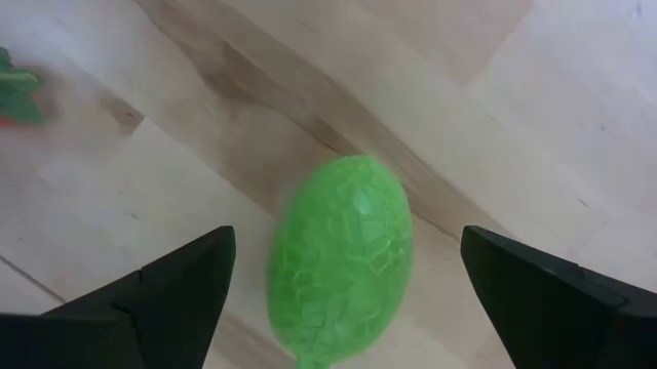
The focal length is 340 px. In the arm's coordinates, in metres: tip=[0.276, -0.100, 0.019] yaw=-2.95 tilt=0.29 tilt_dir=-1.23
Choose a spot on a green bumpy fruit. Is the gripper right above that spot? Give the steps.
Green bumpy fruit: at (341, 264)
Going straight down, the gripper lands at: (360, 241)
Error right in the image ≈ -0.006 m
Error up in the image ≈ -0.005 m
Image right, in the arm's axes = (cos(yaw), sin(yaw)) = (cos(-2.95), sin(-2.95)) = (-0.982, -0.190)
Image up, in the arm's axes = (-sin(yaw), cos(yaw)) = (0.190, -0.982)
Move = error right · image right + error up · image up = -0.006 · (-0.982, -0.190) + (-0.005) · (0.190, -0.982) = (0.005, 0.006) m
New position = tip + move = (0.276, -0.100) + (0.005, 0.006) = (0.281, -0.094) m
Length of the move = √(0.005² + 0.006²) = 0.008 m
Lined up (within 0.02 m)? 0.008 < 0.02, so yes
